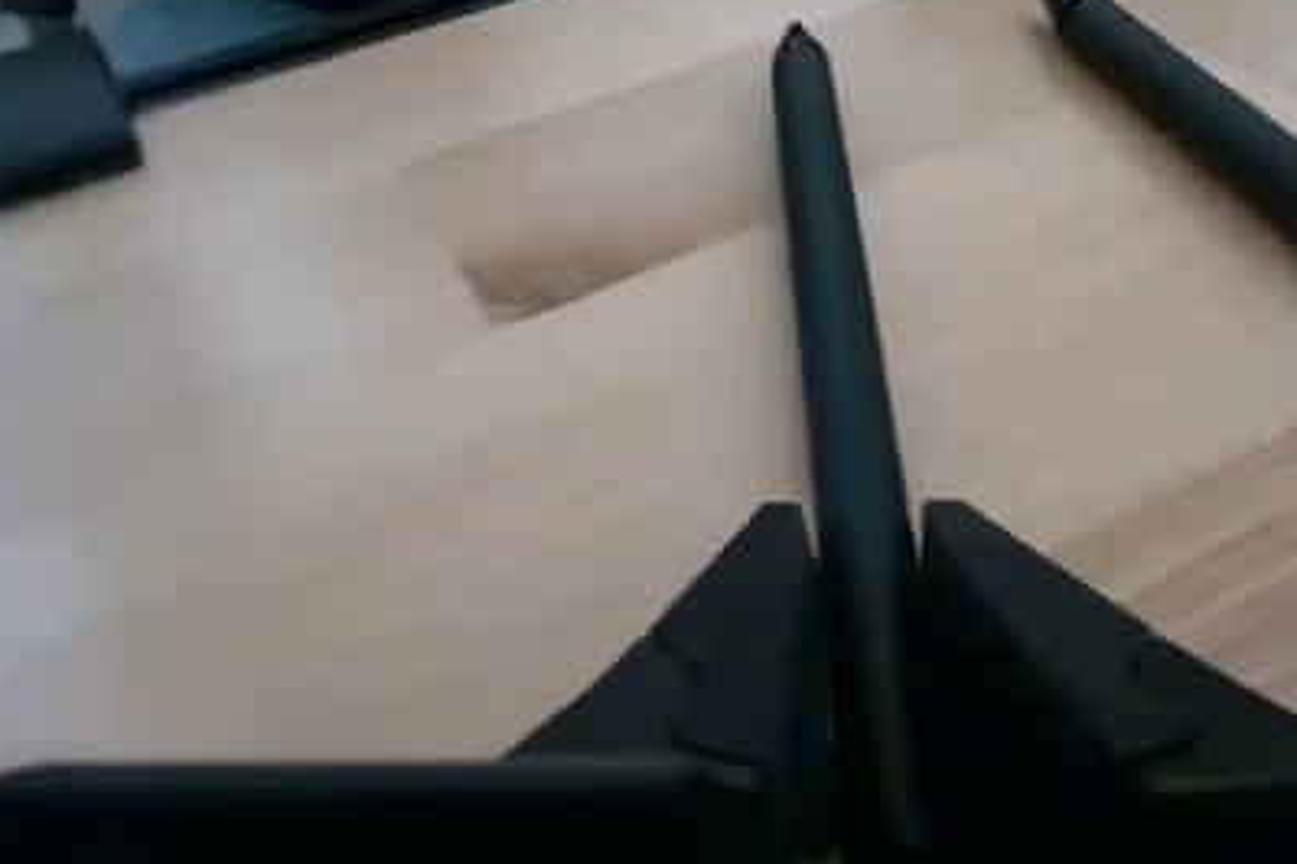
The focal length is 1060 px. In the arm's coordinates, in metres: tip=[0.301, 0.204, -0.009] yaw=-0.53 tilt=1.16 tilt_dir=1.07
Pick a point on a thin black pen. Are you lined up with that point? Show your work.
Thin black pen: pixel (826, 334)
Spot straight below the gripper: (856, 547)
Offset right in the picture ≈ -0.002 m
Offset up in the picture ≈ 0.029 m
Picture right, in the arm's axes = (cos(yaw), sin(yaw)) = (cos(-0.53), sin(-0.53)) = (0.863, -0.506)
Picture up, in the arm's axes = (-sin(yaw), cos(yaw)) = (0.506, 0.863)
Move = offset right * picture right + offset up * picture up = -0.002 * (0.863, -0.506) + 0.029 * (0.506, 0.863) = (0.013, 0.026) m
Target = tip + move = (0.301, 0.204) + (0.013, 0.026) = (0.314, 0.230) m
Length of the move = sqrt(0.013^2 + 0.026^2) = 0.029 m
Lined up (within 0.02 m)? 0.029 >= 0.02, so no
